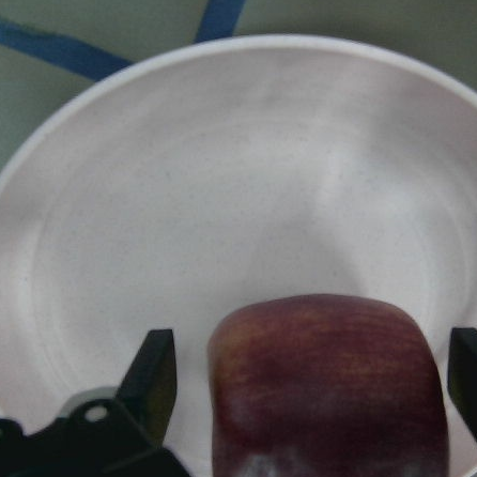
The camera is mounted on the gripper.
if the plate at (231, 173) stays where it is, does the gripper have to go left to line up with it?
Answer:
Yes.
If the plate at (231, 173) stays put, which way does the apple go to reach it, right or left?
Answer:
Left.
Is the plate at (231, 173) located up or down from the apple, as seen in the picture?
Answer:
Up.
